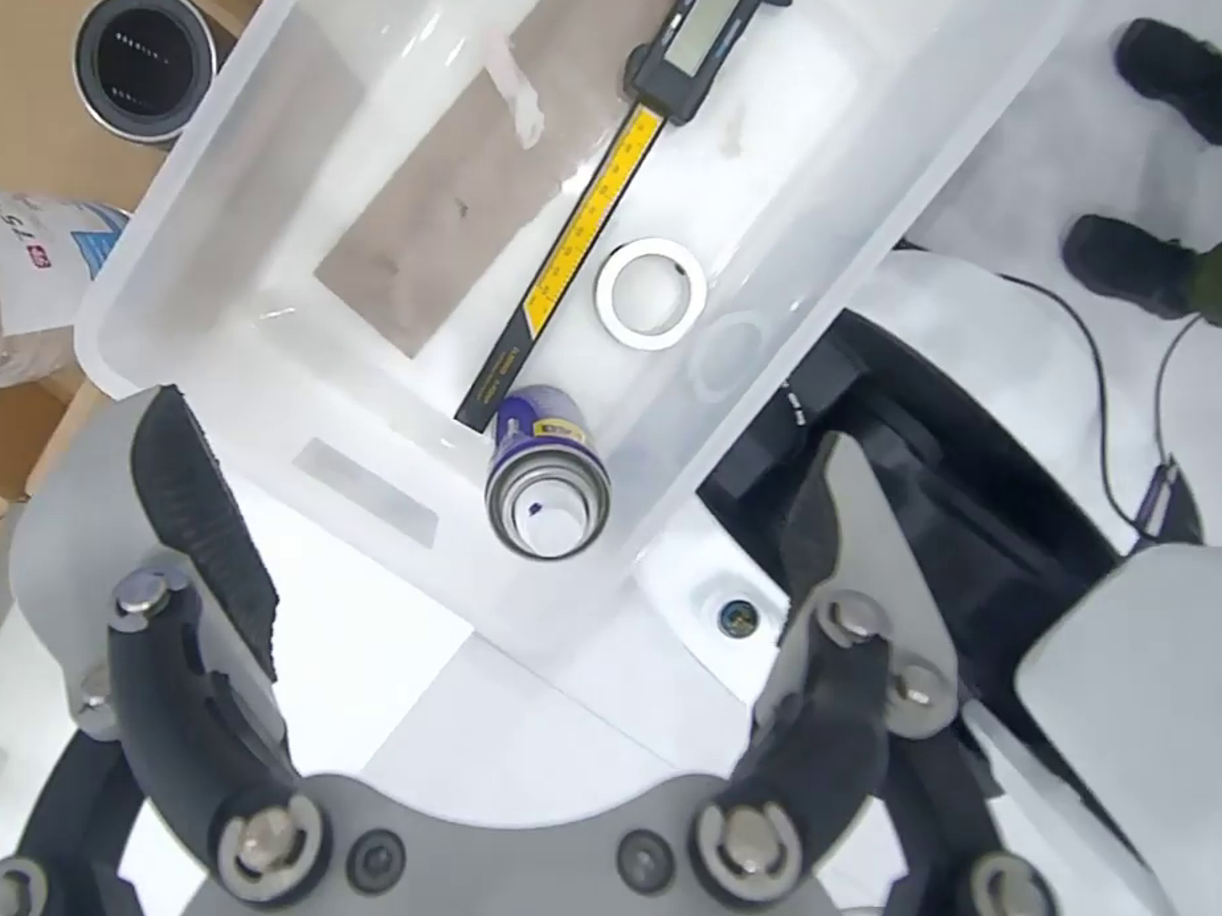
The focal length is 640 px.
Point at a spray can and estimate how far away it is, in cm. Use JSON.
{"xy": [547, 483], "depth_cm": 20.8}
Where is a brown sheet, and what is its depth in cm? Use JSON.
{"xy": [485, 160], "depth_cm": 27.9}
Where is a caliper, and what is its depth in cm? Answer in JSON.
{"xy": [617, 175], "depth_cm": 27.5}
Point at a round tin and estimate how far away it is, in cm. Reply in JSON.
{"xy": [143, 60], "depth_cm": 21.1}
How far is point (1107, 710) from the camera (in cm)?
33.2
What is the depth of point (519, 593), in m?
0.247
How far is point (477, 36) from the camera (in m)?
0.267
